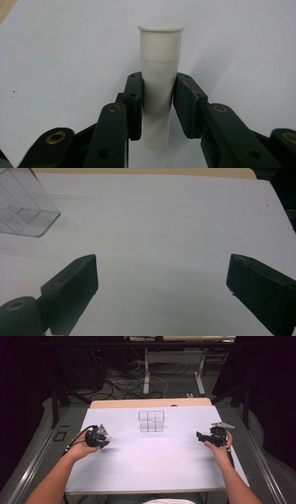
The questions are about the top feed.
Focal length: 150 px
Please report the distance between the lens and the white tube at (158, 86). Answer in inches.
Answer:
Approx. 3.8 inches.
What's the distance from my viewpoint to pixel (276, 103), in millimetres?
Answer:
Approx. 134 millimetres.
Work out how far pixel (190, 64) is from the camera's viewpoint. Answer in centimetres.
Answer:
Approx. 15.8 centimetres.
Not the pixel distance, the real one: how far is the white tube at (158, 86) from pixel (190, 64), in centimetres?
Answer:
Approx. 7.5 centimetres.
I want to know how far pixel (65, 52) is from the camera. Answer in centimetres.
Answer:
Approx. 20.0 centimetres.
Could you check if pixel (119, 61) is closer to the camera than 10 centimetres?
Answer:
No.
